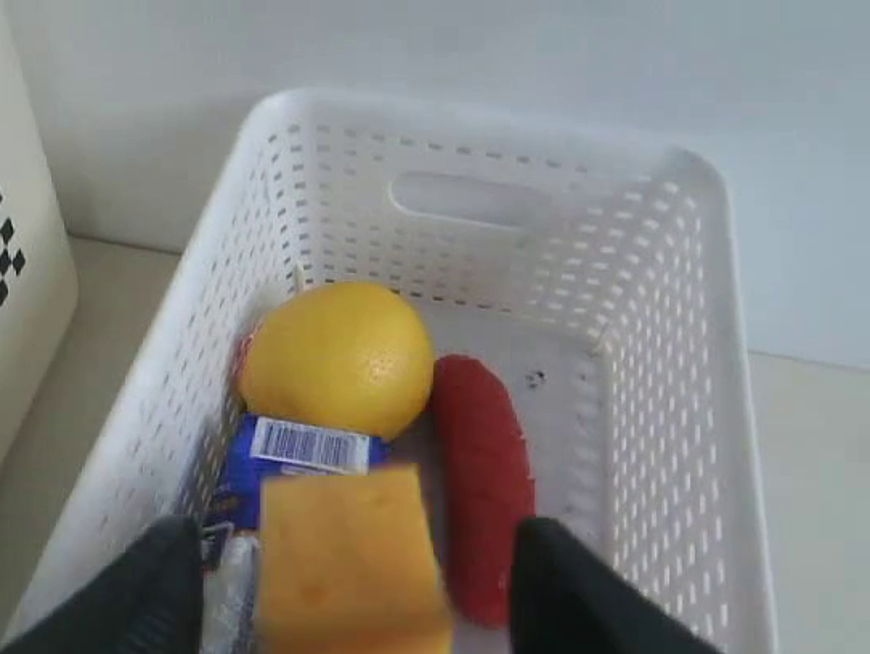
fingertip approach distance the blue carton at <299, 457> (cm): 9.4
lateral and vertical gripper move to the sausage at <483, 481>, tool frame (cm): 4.0 to the right; 4.7 down
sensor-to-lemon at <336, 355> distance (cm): 23.3
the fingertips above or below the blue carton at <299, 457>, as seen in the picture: below
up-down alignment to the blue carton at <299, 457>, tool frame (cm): 2.9 down
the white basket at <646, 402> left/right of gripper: right
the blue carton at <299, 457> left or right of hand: left
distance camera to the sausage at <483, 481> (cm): 24.2
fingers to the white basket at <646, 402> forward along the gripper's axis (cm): 12.6
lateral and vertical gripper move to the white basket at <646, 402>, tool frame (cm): 9.1 to the right; 2.7 down
